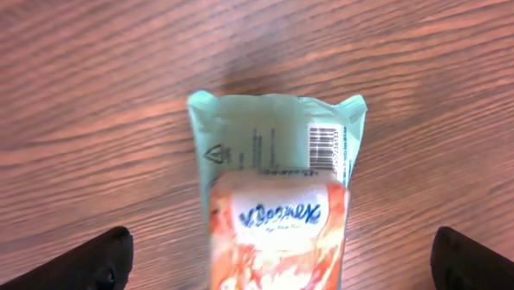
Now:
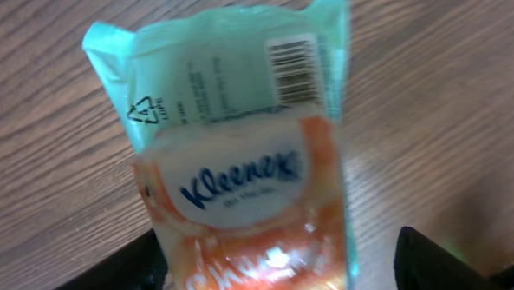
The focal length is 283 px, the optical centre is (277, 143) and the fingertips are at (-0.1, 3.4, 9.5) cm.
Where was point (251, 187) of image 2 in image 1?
[287, 223]
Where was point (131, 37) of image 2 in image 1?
[217, 101]
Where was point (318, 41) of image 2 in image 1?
[343, 130]
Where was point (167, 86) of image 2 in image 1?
[236, 140]
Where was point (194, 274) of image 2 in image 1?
[228, 278]
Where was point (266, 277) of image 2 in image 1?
out of view
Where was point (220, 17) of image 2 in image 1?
[279, 101]
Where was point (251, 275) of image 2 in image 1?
[267, 287]
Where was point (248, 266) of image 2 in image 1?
[267, 279]
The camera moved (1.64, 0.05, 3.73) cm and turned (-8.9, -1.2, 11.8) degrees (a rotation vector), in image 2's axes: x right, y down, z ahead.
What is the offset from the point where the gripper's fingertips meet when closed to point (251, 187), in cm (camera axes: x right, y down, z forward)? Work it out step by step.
Same point in image 1: (287, 223)
Lens distortion: small
Corrected for the turn = (287, 223) rotated by (8.9, 1.2, -11.8) degrees = (304, 173)
Disparity in x = 304 - 251 = 53 px
Pixels from centre = 304 - 277 = 27 px
Depth = (focal length · move right - pixels from centre · move ahead) / disparity = (283 · 1.64 - 27 · 3.73) / 53 = (464.12 - 100.71) / 53 = 363.41 / 53 = 6.9 cm
Right of the camera = (x - centre x) · depth / focal length = (251 - 277) · 6.9 / 283 = -0.6 cm
Down from the camera = (y - centre y) · depth / focal length = (187 - 143) · 6.9 / 283 = 1.1 cm
From the fingertips = (right, down, depth) - fingertips = (-0.6, 1.1, 6.9) - (-0.1, 3.4, 9.5) = (-0.5, -2.3, -2.6) cm
Is that point where the fingertips would close? no
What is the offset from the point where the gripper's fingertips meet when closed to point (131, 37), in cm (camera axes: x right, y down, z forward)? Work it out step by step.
Same point in image 1: (217, 101)
Lens distortion: small
Corrected for the turn = (217, 101) rotated by (8.9, 1.2, -11.8) degrees = (209, 68)
Disparity in x = 209 - 131 = 78 px
Pixels from centre = 209 - 277 = -68 px
Depth = (focal length · move right - pixels from centre · move ahead) / disparity = (283 · 1.64 - (-68) · 3.73) / 78 = (464.12 - (-253.64)) / 78 = 717.76 / 78 = 9.2 cm
Right of the camera = (x - centre x) · depth / focal length = (131 - 277) · 9.2 / 283 = -4.7 cm
Down from the camera = (y - centre y) · depth / focal length = (37 - 143) · 9.2 / 283 = -3.4 cm
From the fingertips = (right, down, depth) - fingertips = (-4.7, -3.4, 9.2) - (-0.1, 3.4, 9.5) = (-4.6, -6.8, -0.3) cm
Is that point where the fingertips would close? no
